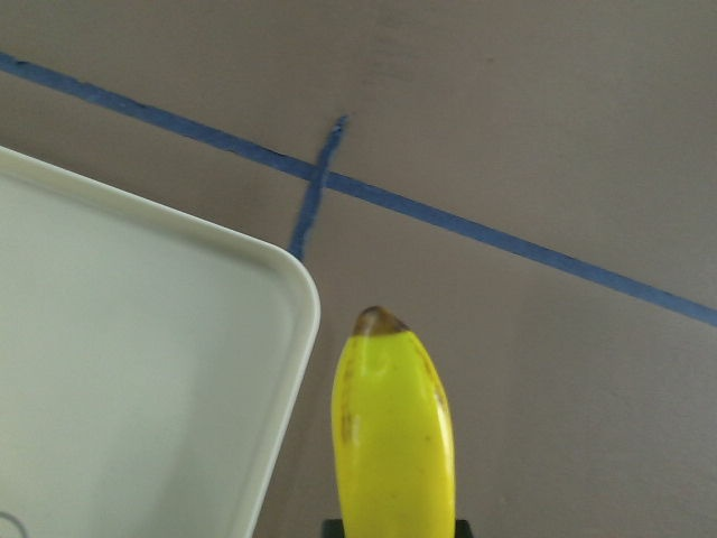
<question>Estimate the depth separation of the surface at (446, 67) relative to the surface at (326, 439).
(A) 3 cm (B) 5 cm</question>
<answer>B</answer>
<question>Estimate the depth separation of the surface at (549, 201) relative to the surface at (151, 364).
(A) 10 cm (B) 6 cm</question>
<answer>B</answer>
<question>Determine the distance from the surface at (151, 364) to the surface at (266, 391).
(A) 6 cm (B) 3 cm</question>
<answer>A</answer>
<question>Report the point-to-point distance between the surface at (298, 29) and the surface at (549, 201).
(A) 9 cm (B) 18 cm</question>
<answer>B</answer>
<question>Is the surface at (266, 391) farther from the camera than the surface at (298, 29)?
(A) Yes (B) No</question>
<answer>B</answer>
